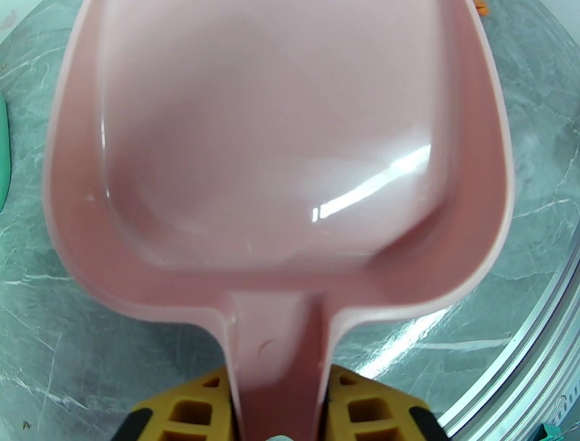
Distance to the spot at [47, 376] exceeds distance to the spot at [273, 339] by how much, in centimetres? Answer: 10.4
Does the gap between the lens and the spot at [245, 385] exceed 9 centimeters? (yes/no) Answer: No
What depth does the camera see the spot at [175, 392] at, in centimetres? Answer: 7.0
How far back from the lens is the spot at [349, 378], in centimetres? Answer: 7.9
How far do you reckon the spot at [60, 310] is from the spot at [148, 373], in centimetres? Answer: 8.6
